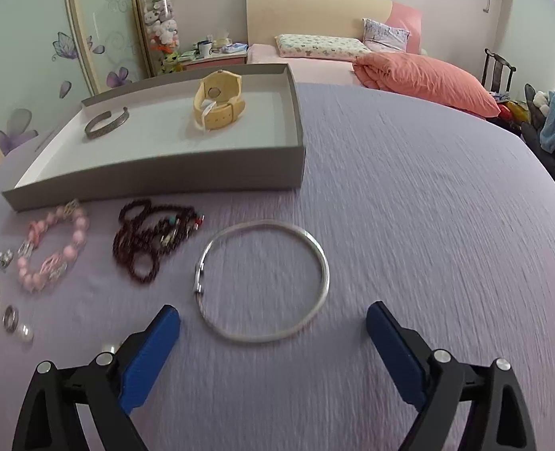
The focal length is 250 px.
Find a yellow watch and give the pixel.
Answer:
(218, 98)

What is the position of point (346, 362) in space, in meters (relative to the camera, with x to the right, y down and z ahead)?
(0.033, 0.064, 0.100)

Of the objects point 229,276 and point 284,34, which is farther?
point 284,34

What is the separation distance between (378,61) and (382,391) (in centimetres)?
127.2

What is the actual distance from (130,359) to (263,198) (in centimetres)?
12.4

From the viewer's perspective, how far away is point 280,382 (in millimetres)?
95

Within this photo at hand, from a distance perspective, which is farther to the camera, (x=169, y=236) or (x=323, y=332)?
(x=169, y=236)

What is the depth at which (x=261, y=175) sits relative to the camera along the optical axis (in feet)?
0.506

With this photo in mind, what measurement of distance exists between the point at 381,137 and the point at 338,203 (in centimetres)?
11.1

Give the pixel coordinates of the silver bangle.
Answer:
(264, 280)

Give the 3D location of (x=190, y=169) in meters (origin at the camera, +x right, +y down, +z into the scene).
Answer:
(-0.054, -0.036, 0.146)

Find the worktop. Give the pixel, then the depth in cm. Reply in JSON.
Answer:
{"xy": [414, 218], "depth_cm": 15.4}

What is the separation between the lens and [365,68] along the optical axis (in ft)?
3.707

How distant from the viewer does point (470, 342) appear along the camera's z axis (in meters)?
0.099

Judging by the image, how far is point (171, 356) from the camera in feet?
0.328

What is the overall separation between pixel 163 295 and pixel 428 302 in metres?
0.149

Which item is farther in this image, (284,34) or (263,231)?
(284,34)

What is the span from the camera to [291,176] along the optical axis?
0.155 metres

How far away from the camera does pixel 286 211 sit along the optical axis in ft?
0.513

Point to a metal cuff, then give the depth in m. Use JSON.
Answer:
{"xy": [106, 123], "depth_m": 0.255}

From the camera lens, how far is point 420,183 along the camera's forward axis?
17.7 cm
